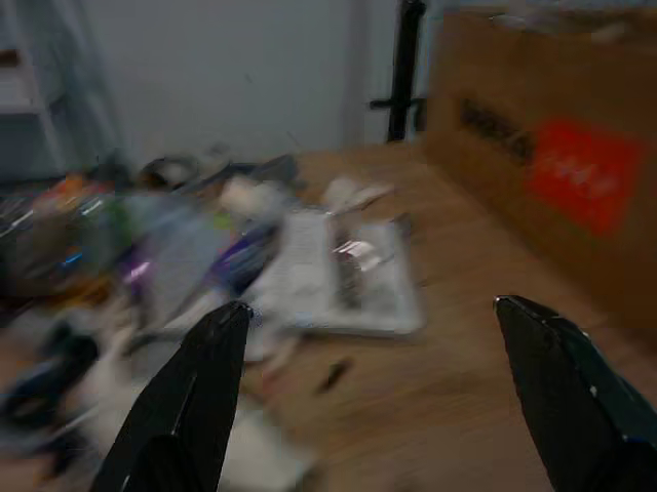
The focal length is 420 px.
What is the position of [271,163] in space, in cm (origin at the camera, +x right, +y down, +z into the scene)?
(-6.9, -9.2, 47.4)

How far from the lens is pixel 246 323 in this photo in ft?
0.339

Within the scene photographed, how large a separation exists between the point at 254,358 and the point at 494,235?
27.0 cm

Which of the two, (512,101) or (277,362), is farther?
(512,101)

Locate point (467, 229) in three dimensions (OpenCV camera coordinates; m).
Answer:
(0.139, -0.016, 0.429)

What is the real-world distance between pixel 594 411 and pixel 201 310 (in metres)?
0.234

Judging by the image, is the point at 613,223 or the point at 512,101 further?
the point at 512,101

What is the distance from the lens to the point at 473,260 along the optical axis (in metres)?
0.381

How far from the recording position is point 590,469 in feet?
0.221

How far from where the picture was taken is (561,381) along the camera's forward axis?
0.252 ft

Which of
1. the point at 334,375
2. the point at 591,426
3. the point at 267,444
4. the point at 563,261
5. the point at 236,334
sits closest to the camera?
the point at 591,426

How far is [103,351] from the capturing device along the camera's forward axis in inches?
10.43

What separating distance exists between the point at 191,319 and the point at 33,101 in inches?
44.15

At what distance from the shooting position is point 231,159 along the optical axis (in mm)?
478

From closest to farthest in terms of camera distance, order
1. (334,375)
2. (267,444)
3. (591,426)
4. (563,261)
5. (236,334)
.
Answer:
1. (591,426)
2. (236,334)
3. (267,444)
4. (334,375)
5. (563,261)

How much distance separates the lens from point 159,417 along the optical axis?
65 mm

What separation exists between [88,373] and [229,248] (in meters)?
0.112

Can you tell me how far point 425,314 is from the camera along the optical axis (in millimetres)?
319

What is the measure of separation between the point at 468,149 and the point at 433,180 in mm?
63

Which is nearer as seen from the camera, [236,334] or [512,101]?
[236,334]

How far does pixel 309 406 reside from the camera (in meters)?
0.247

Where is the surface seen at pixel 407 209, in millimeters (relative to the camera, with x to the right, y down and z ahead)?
(76, -36, 426)

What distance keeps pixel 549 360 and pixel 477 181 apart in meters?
0.414
